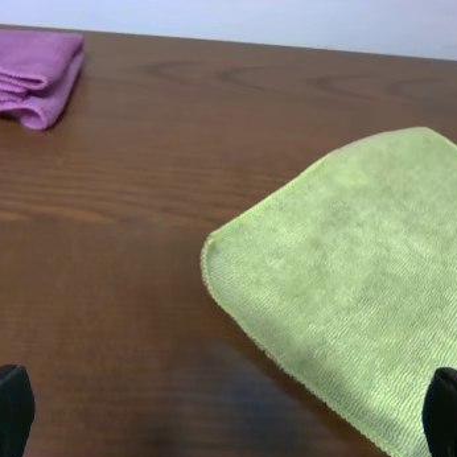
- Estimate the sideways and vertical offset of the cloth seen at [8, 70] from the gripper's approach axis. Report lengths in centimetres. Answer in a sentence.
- It's 18.6 centimetres to the left and 4.1 centimetres up.
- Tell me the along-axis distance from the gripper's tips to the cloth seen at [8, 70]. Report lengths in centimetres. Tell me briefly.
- Around 32.1 centimetres forward.
